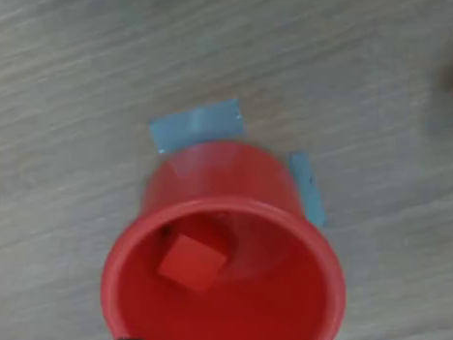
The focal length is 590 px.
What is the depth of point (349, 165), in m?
0.285
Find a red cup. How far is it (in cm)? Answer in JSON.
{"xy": [234, 295], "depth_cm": 29.3}
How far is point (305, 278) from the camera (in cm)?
25.8
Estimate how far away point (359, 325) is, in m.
0.324
